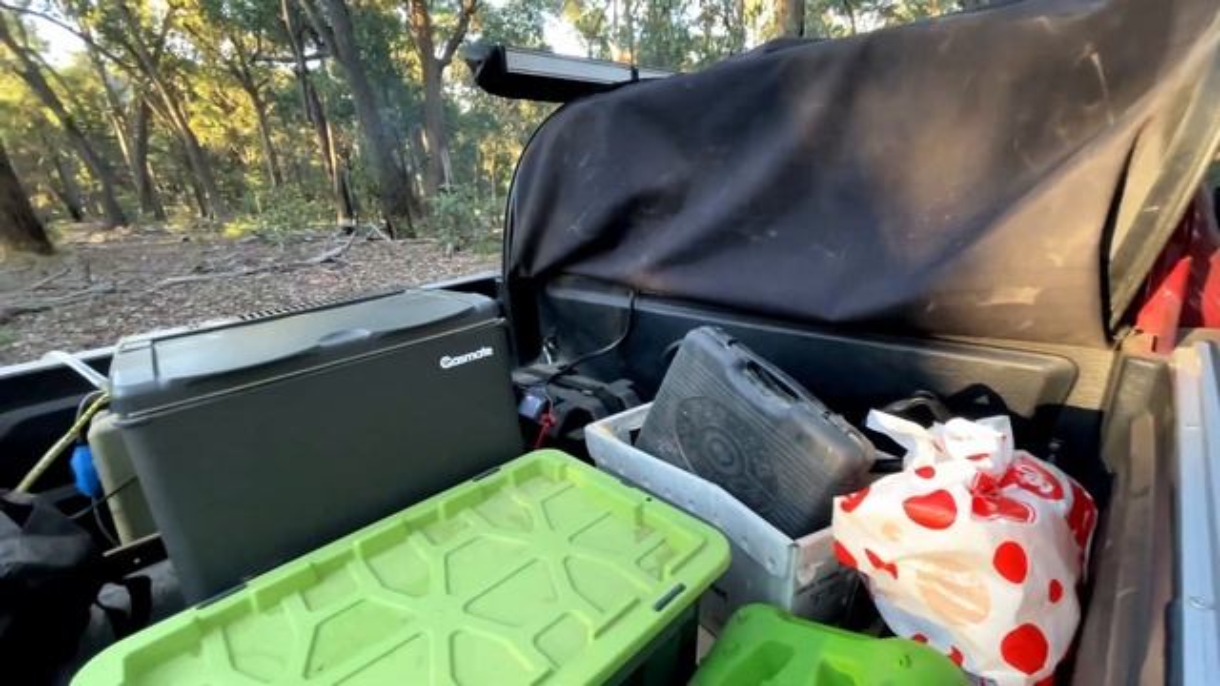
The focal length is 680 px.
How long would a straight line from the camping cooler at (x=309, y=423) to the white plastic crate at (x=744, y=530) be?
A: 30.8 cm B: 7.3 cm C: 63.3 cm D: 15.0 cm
C
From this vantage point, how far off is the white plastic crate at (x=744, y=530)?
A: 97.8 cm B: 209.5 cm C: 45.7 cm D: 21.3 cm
A
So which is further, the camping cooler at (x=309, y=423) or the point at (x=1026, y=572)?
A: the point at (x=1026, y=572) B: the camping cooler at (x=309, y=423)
B
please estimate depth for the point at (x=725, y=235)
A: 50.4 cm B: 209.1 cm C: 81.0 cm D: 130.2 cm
D
